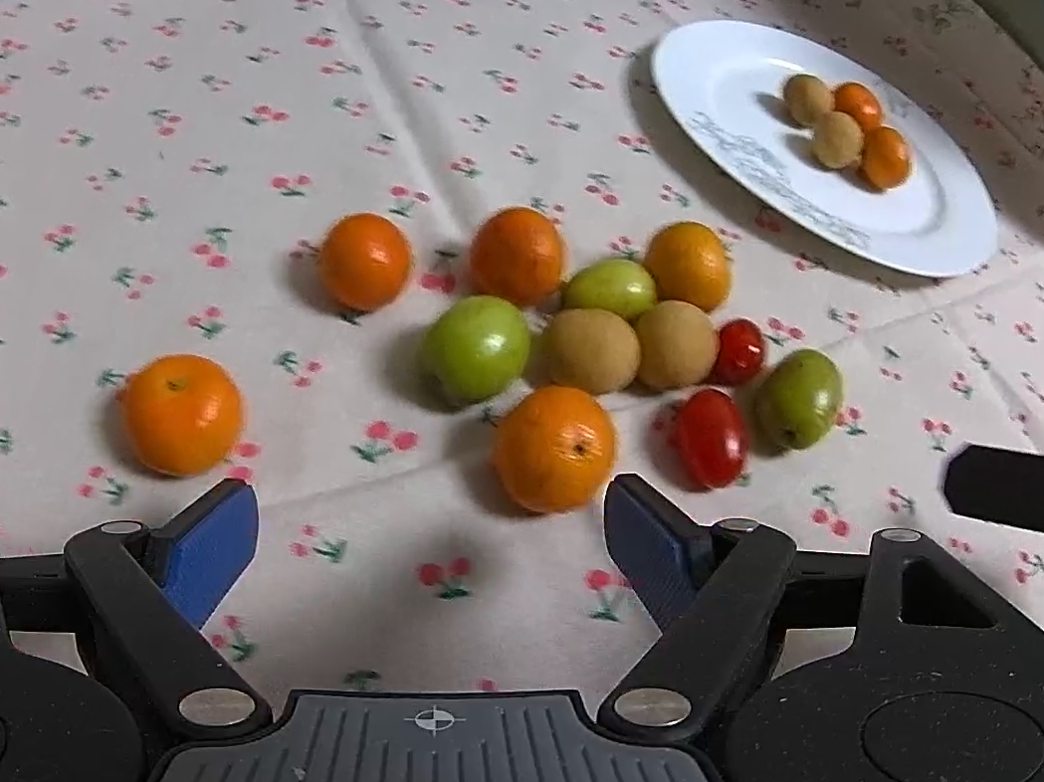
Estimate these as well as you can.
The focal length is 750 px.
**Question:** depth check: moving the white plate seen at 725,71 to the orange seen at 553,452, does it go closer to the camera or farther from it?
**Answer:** closer

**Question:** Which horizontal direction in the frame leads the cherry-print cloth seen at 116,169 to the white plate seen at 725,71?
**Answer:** right

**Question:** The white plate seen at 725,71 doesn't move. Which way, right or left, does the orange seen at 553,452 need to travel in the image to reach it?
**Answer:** right

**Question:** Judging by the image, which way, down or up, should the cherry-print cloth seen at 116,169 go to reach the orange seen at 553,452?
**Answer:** down

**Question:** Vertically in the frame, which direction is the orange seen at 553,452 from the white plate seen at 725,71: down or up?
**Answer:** down

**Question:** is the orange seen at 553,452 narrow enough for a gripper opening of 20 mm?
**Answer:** no

